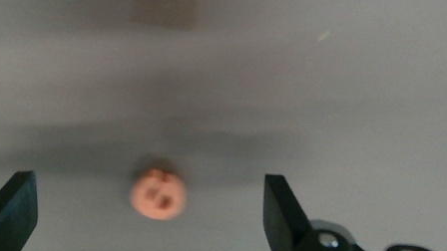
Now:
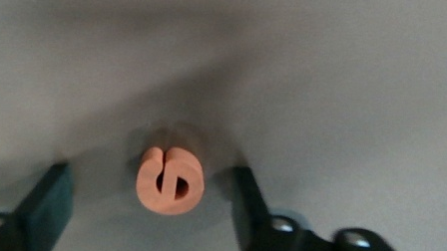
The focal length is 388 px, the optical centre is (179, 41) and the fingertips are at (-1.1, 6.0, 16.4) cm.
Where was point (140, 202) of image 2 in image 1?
[130, 202]
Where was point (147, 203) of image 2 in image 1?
[138, 205]
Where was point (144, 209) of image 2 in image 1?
[131, 207]
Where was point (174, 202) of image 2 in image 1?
[157, 210]
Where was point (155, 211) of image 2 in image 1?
[143, 213]
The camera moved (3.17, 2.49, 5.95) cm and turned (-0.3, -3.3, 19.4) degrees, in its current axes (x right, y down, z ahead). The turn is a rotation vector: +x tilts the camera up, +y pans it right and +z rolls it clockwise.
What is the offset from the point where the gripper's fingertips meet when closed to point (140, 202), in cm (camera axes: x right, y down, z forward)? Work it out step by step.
In image 1: (130, 202)
Lens distortion: small
Without the rotation = (130, 202) rotated by (0.3, 3.3, -19.4) degrees = (208, 203)
Shift in x = 208 − 140 = 68 px
Pixels from centre = 208 − 179 = 29 px
Depth = (focal length × move right − pixels from centre × move ahead) ÷ shift = (388 × 3.17 − 29 × 5.95) ÷ 68 = (1229.96 − 172.55) ÷ 68 = 1057.41 ÷ 68 = 15.6 cm
Right of the camera = (x − centre x) × depth ÷ focal length = (140 − 179) × 15.6 ÷ 388 = -1.6 cm
Down from the camera = (y − centre y) × depth ÷ focal length = (202 − 41) × 15.6 ÷ 388 = 6.5 cm
From the fingertips = (right, down, depth) − fingertips = (-1.6, 6.5, 15.6) − (-1.1, 6.0, 16.4) = (-0.5, 0.5, -0.8) cm
Between the fingers? yes
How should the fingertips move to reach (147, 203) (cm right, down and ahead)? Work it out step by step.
In image 1: (138, 205)
Lens distortion: small
Without the rotation = (138, 205) rotated by (0.3, 3.3, -19.4) degrees = (216, 203)
Shift in x = 216 − 147 = 69 px
Pixels from centre = 216 − 179 = 37 px
Depth = (focal length × move right − pixels from centre × move ahead) ÷ shift = (388 × 3.17 − 37 × 5.95) ÷ 69 = (1229.96 − 220.15) ÷ 69 = 1009.81 ÷ 69 = 14.6 cm
Right of the camera = (x − centre x) × depth ÷ focal length = (147 − 179) × 14.6 ÷ 388 = -1.2 cm
Down from the camera = (y − centre y) × depth ÷ focal length = (203 − 41) × 14.6 ÷ 388 = 6.1 cm
From the fingertips = (right, down, depth) − fingertips = (-1.2, 6.1, 14.6) − (-1.1, 6.0, 16.4) = (-0.1, 0.1, -1.8) cm
Between the fingers? yes
